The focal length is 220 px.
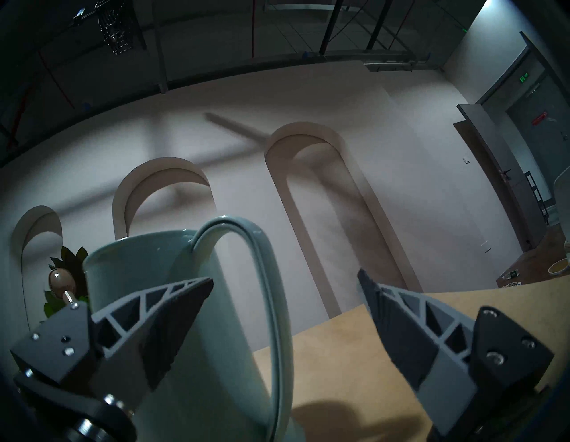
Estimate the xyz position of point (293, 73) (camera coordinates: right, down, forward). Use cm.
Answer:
(12.8, -164.3, 228.7)

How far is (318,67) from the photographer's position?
2382 millimetres

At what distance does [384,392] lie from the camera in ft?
0.638

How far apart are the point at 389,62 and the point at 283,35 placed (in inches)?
75.47

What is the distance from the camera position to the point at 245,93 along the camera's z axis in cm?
209.4

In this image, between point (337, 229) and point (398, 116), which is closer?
point (337, 229)

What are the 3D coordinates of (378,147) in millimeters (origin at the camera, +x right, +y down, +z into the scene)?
(942, -707, 2039)

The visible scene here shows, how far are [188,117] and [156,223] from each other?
1.022m

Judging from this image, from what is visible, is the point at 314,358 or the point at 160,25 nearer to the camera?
the point at 314,358

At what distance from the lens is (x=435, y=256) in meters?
1.711

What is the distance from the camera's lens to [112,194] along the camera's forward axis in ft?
5.193

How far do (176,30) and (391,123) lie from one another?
11.052 feet

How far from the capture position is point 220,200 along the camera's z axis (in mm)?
1668

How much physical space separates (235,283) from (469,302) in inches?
60.36

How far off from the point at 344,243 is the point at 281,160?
98.2 cm

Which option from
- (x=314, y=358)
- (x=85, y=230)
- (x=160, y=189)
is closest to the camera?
(x=314, y=358)

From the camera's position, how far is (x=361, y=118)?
7.062ft

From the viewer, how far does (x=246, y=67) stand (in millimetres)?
2209

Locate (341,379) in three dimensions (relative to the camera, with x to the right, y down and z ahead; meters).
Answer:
(0.077, 0.209, 0.258)

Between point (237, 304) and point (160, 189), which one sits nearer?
point (237, 304)

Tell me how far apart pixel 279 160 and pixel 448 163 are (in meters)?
2.065

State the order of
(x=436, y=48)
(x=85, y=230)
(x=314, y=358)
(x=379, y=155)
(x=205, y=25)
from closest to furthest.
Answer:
(x=314, y=358) < (x=85, y=230) < (x=379, y=155) < (x=205, y=25) < (x=436, y=48)

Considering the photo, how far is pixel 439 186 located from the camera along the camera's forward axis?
197.3 cm
